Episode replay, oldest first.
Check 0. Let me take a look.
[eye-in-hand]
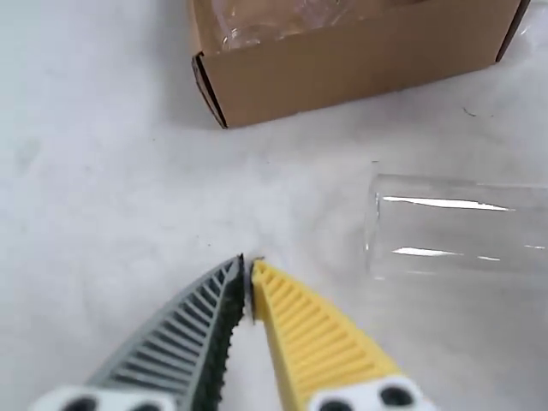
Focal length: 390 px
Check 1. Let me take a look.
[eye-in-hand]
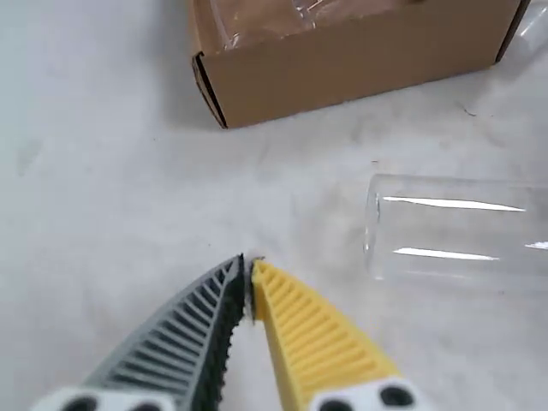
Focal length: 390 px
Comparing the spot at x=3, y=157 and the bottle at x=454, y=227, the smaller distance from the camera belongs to the bottle at x=454, y=227.
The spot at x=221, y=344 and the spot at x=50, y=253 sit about 0.147 metres from each other.
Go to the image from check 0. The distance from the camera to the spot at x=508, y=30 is 0.192 metres.
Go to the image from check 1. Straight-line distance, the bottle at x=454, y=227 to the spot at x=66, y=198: 0.202 metres.
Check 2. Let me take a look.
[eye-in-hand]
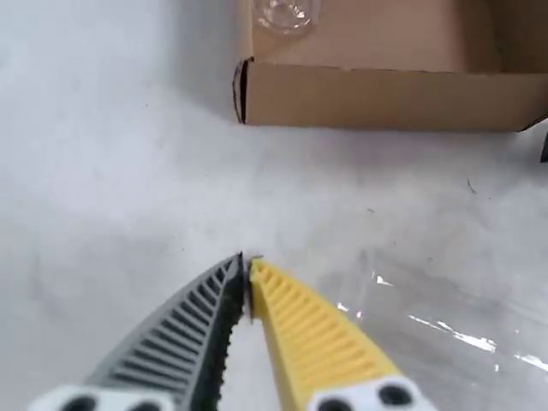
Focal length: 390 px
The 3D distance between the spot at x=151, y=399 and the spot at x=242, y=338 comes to 0.092 metres.
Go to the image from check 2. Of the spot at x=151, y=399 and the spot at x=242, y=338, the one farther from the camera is the spot at x=242, y=338.
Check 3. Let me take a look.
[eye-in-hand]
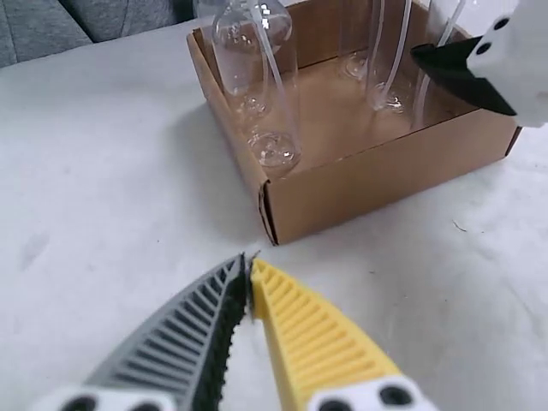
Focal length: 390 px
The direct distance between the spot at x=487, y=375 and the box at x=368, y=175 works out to 0.123 metres.
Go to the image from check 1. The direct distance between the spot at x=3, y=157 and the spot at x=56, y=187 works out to 0.055 metres.
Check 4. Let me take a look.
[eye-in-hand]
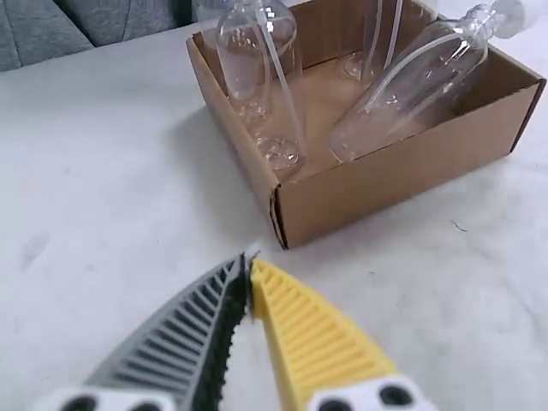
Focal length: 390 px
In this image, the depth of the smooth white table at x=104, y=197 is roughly 0.302 metres.
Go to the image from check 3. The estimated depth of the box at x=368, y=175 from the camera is 0.241 metres.
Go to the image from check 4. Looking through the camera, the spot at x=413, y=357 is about 0.201 metres away.
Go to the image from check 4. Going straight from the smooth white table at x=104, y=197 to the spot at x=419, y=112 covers 0.248 metres.
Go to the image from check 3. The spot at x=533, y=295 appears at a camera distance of 0.213 metres.
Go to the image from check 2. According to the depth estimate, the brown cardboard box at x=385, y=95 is 0.165 metres from the camera.
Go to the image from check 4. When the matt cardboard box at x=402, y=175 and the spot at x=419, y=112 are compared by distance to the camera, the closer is the matt cardboard box at x=402, y=175.
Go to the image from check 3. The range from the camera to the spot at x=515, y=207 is 0.248 metres.
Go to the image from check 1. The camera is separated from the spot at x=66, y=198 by 0.216 metres.
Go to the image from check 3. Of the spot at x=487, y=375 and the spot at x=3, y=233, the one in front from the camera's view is the spot at x=487, y=375.
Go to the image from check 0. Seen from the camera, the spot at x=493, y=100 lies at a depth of 0.190 metres.
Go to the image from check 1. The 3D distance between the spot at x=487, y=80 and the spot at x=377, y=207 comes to 0.092 metres.
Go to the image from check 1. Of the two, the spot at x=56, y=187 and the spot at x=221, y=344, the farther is the spot at x=56, y=187.
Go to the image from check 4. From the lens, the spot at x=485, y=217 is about 0.247 metres away.
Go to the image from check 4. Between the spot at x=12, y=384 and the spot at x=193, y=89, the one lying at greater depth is the spot at x=193, y=89.
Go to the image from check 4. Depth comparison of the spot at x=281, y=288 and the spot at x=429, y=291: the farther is the spot at x=429, y=291.
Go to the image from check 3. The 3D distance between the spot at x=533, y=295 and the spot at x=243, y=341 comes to 0.162 metres.
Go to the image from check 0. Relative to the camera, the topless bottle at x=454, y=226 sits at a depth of 0.171 metres.
